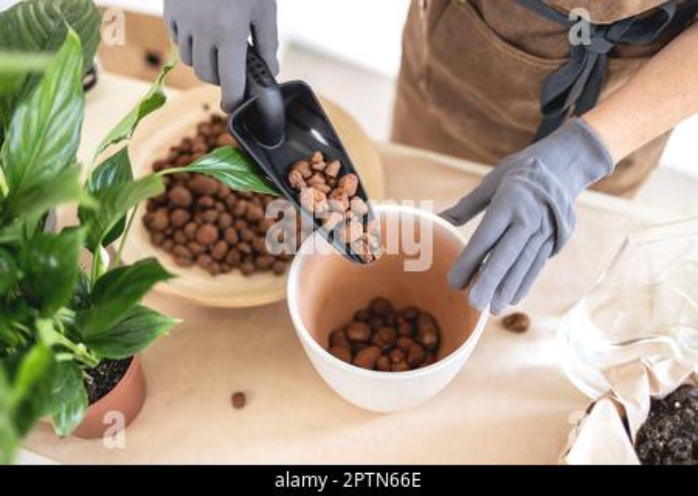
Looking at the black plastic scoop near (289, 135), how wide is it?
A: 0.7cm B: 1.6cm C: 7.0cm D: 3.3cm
C

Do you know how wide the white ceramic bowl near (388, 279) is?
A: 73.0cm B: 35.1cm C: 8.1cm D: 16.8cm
D

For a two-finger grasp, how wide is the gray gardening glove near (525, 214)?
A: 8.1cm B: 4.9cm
A

